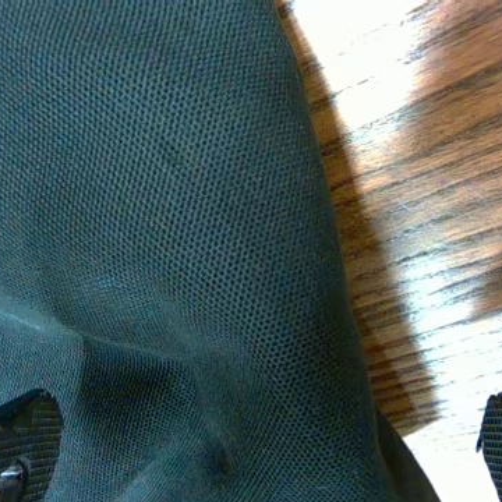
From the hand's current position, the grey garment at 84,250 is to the left.
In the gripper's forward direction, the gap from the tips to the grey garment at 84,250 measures 0.8 inches.
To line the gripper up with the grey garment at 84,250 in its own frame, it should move 1.6 inches to the left and 1.1 inches up.
